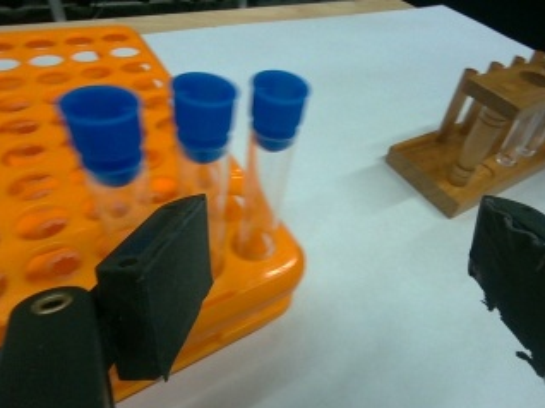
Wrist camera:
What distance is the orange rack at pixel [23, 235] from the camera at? Approximately 13.9 centimeters.
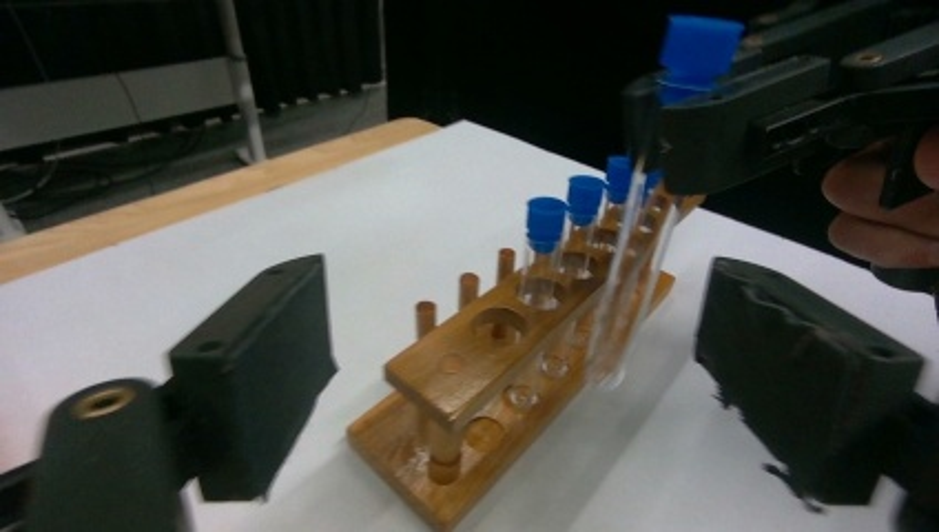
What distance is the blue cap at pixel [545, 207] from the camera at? Approximately 19.6 centimeters.
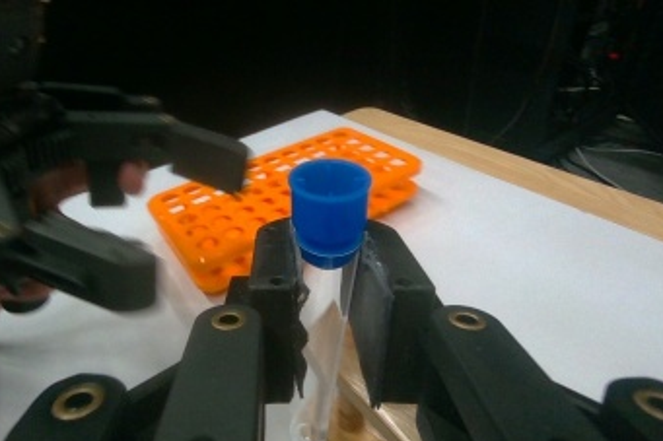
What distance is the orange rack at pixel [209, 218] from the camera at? Approximately 36.2 centimeters.
